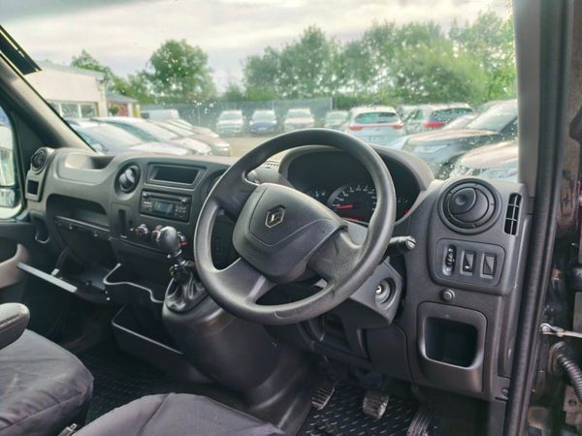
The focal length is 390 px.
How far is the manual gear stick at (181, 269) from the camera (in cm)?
100.0
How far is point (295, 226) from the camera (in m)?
0.668
